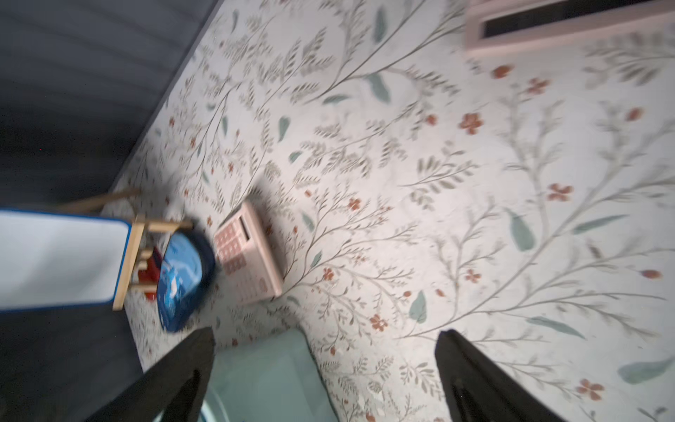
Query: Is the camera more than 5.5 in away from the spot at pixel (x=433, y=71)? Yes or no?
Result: yes
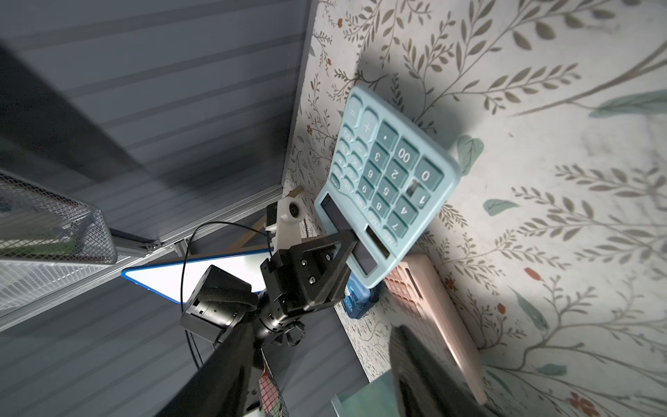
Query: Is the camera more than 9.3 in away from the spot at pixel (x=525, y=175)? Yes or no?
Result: no
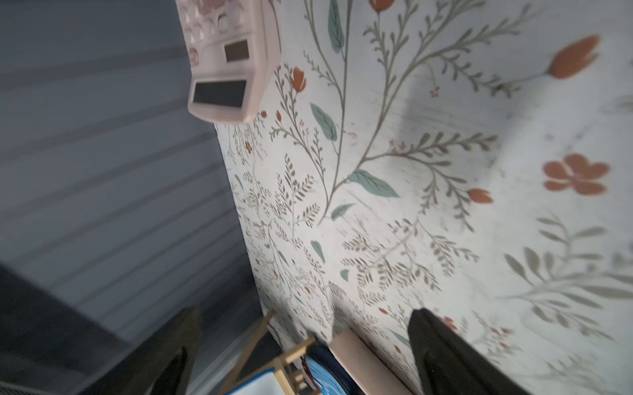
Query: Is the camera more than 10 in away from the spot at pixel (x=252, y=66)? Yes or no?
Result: no
